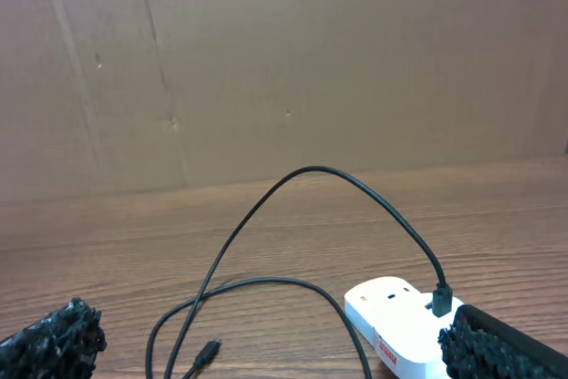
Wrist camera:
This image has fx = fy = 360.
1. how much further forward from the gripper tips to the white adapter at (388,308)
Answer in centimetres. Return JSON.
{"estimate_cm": 14.9}
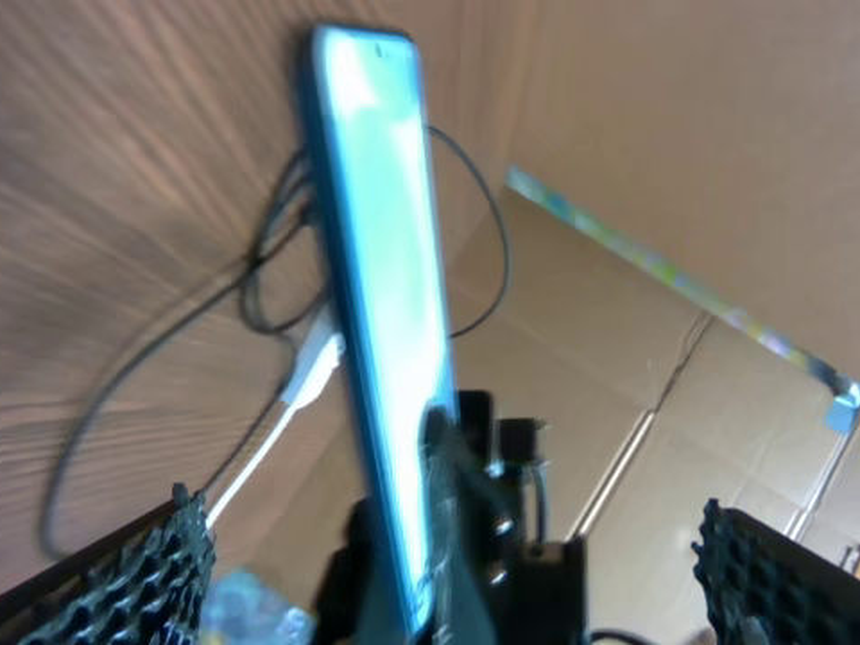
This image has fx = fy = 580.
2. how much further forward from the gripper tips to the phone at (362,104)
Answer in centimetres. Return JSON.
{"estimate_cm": 5.1}
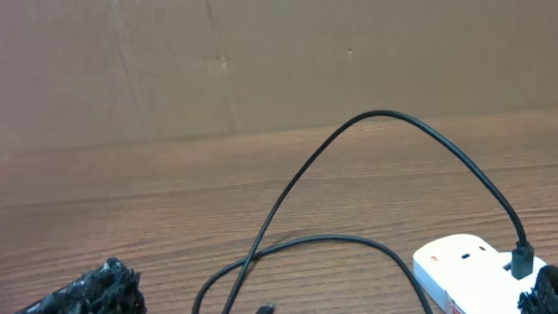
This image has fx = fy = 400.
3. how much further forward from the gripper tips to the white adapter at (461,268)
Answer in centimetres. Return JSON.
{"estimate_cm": 15.1}
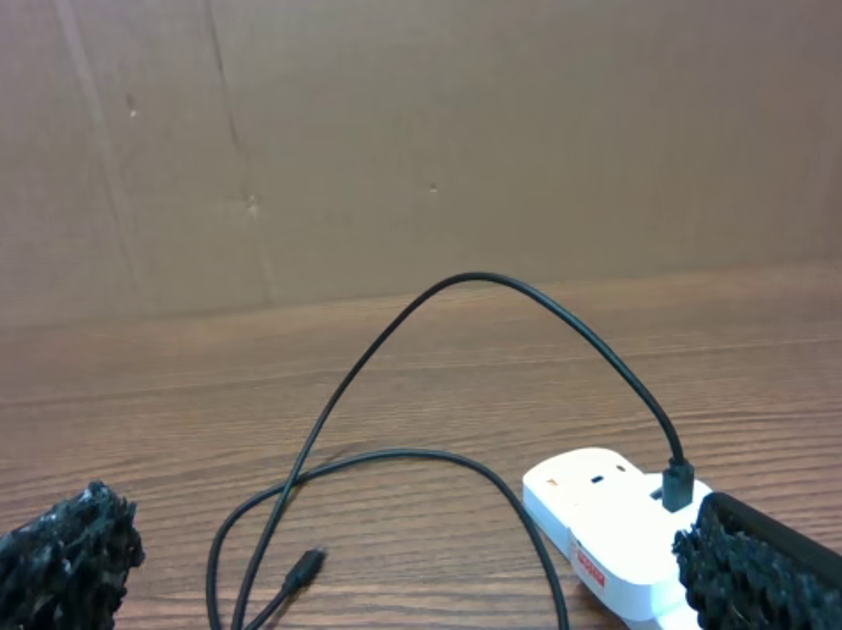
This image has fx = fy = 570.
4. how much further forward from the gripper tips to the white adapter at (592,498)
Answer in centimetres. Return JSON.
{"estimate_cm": 14.9}
